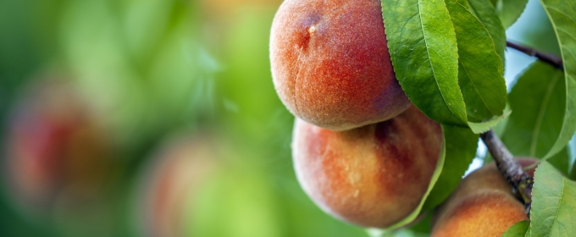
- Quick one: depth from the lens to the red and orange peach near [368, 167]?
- 0.384 metres
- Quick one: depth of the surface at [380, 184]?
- 0.385 metres
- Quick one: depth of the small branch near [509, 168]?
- 0.379 metres
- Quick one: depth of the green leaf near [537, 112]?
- 0.447 metres
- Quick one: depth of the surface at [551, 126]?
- 0.445 metres
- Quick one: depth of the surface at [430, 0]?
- 0.326 metres
